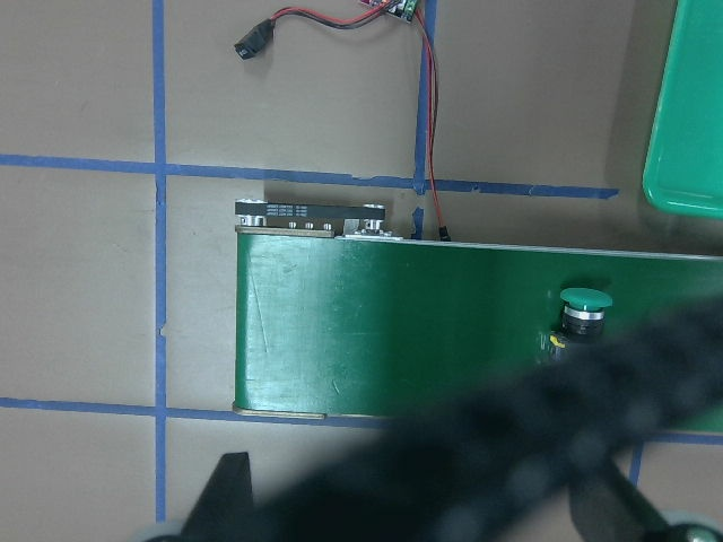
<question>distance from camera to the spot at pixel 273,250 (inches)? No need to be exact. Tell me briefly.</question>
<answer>Its depth is about 17 inches.</answer>
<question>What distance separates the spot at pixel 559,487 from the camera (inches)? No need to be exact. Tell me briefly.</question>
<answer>I'd estimate 6 inches.</answer>
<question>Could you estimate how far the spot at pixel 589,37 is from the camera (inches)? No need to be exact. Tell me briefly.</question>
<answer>Somewhere near 18 inches.</answer>
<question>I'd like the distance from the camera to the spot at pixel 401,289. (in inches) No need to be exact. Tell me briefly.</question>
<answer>Estimated at 17 inches.</answer>
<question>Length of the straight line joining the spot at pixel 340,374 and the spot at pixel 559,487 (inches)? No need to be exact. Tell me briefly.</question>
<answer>Close to 11 inches.</answer>
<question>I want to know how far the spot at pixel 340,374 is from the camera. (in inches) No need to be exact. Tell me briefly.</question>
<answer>Maybe 17 inches.</answer>
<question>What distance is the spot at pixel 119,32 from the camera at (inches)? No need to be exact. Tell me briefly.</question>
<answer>Roughly 18 inches from the viewpoint.</answer>
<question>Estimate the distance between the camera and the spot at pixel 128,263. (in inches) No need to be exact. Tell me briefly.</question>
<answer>About 20 inches from the camera.</answer>
